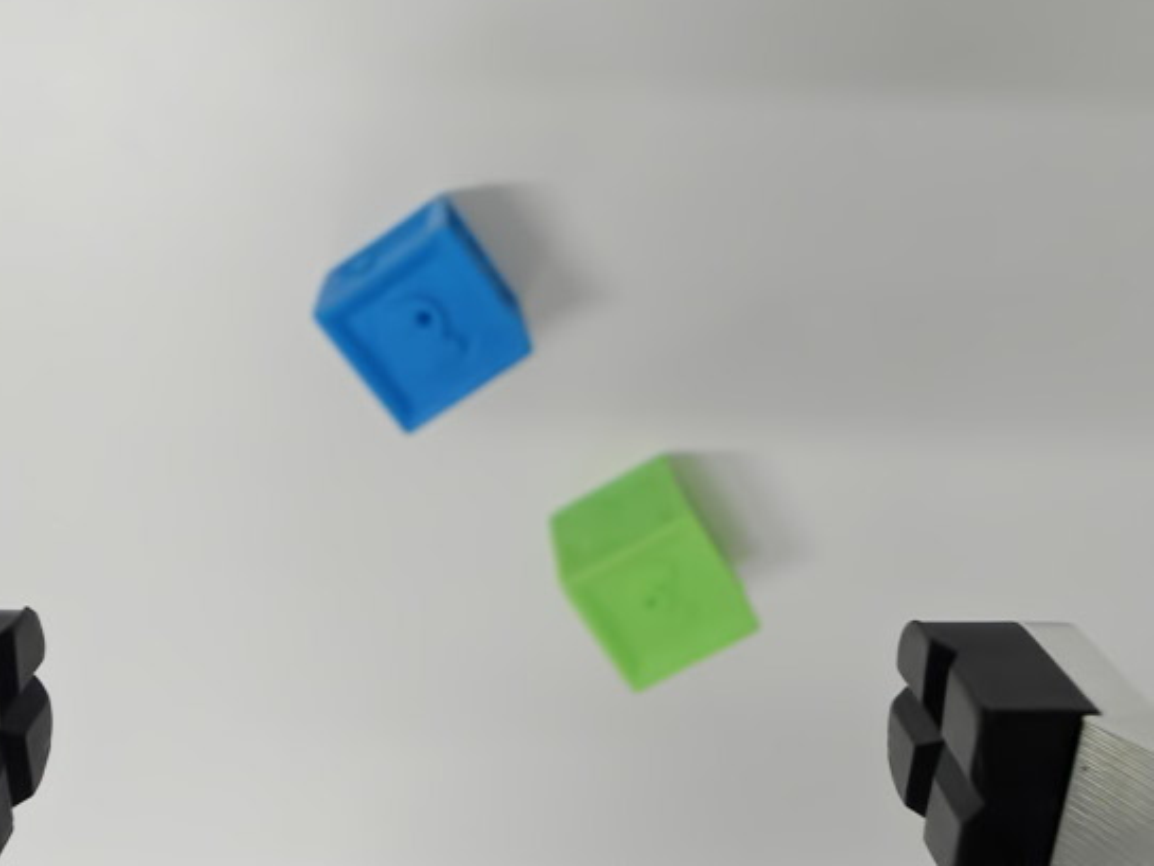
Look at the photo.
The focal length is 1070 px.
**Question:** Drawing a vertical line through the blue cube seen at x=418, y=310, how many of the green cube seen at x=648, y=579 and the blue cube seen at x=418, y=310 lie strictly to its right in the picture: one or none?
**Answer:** one

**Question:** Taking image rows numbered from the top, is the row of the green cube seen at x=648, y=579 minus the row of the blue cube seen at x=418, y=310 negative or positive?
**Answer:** positive

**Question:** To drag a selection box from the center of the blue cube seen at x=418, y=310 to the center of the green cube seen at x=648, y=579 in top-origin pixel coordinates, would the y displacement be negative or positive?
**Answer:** positive

